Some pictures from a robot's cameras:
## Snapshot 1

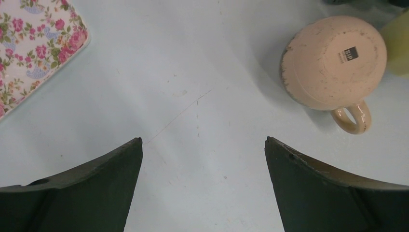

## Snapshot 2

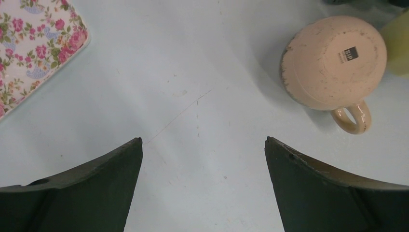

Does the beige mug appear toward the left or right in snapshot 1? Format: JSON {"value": "right"}
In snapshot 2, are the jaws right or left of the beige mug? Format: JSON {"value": "left"}
